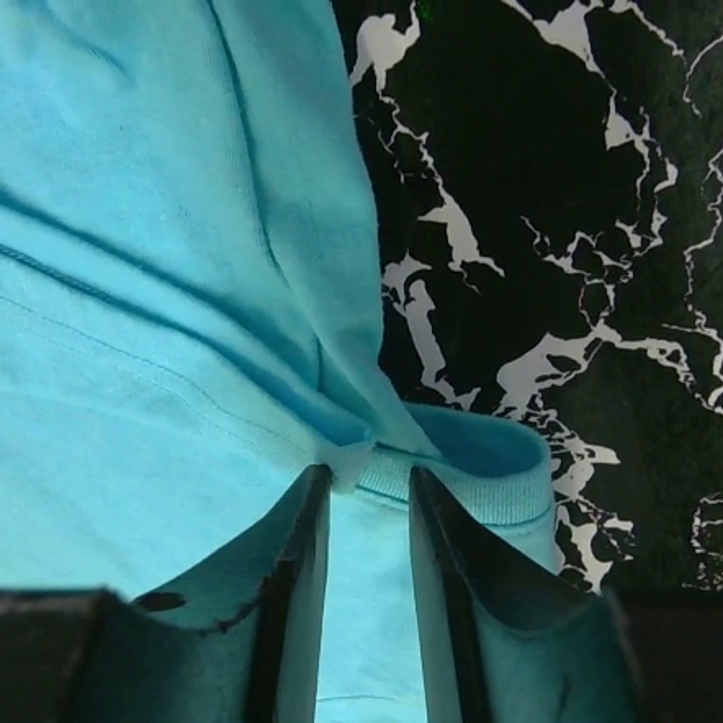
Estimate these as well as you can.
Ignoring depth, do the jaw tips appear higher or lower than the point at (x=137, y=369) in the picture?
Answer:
lower
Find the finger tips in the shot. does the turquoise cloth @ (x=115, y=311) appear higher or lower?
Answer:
higher
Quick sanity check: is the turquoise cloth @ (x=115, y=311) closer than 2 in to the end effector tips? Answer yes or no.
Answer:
no
